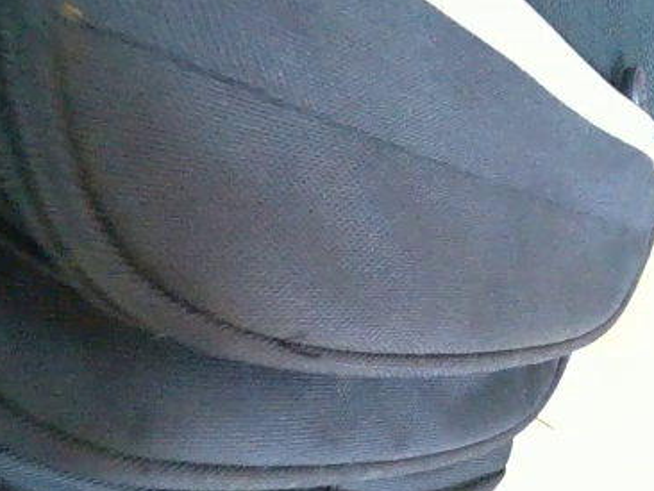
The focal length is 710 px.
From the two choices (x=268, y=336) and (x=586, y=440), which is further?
(x=586, y=440)

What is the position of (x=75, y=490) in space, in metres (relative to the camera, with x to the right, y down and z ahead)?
(-0.038, 0.037, 0.103)

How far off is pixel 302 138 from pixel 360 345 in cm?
3.6

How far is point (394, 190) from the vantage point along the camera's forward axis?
0.11 m

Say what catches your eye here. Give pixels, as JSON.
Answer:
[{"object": "backpack", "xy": [297, 229]}]

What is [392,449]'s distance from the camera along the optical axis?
14.9cm

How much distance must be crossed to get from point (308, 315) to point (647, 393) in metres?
0.63

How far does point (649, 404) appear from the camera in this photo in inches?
25.32

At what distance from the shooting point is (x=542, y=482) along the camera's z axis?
1.932 ft

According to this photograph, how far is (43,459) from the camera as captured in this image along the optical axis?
9.1 centimetres

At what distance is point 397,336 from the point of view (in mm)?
120

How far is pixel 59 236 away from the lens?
7.6cm

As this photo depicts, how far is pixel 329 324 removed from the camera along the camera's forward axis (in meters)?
0.11

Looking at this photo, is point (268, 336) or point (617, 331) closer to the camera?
point (268, 336)

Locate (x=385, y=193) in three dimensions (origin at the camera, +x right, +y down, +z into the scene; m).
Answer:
(0.009, -0.008, 0.110)

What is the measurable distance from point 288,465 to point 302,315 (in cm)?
3.7

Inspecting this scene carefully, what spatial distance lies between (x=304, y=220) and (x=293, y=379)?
0.04m
